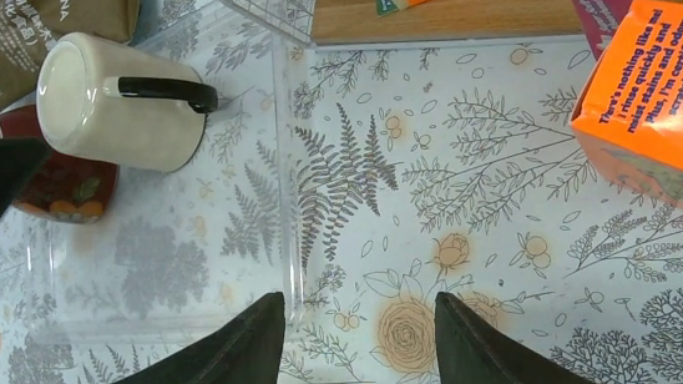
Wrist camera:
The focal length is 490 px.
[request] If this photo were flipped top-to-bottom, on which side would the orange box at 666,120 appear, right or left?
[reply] right
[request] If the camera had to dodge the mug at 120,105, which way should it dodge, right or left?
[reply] right
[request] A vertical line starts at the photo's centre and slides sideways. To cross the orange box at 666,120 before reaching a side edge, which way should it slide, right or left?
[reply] right
